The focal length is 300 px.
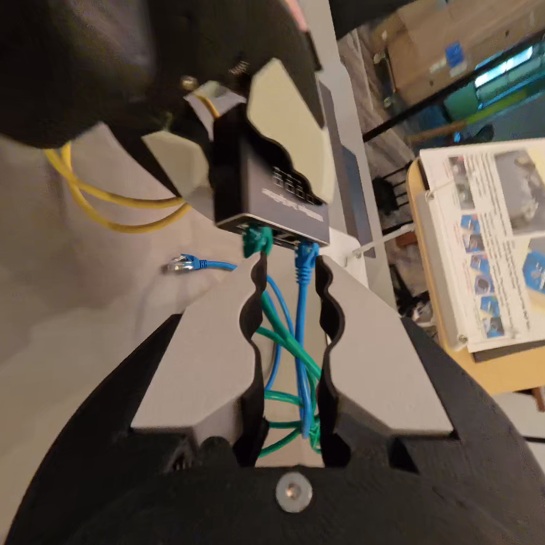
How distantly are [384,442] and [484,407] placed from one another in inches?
1.00

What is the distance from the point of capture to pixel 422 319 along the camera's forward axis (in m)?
2.939

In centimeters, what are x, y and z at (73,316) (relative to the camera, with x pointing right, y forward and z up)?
(-14.2, 22.6, -3.2)

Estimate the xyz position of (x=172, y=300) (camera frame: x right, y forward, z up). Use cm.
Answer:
(-9.1, 28.5, -2.7)

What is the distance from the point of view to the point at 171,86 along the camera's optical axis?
14.1 centimetres

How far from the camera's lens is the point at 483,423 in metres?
0.060

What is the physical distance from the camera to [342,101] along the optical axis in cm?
73.4

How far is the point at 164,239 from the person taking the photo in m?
0.296

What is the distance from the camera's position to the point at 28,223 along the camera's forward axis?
0.223 metres

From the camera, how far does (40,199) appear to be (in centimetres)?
23.2

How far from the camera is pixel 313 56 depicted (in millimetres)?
161

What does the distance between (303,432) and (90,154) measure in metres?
0.278

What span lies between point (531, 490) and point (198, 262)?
0.286 metres

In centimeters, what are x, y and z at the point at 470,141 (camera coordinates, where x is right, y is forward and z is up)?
(278.1, 410.3, 181.5)

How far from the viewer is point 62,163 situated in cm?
22.5

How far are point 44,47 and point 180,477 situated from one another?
77 millimetres

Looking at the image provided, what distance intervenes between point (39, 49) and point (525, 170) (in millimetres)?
554
